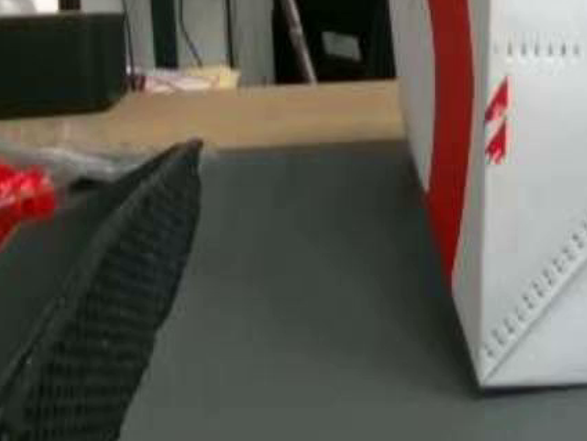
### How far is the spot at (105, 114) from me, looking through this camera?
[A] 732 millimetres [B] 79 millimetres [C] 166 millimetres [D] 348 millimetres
[A]

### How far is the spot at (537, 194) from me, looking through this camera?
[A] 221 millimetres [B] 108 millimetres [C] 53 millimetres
[A]

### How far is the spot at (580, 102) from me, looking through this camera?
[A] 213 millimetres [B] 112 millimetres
[A]

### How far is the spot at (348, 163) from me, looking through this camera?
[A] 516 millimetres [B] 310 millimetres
[A]

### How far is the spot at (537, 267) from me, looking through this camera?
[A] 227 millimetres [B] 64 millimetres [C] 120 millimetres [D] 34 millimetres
[A]

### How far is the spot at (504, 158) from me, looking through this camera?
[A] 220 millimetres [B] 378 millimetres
[A]

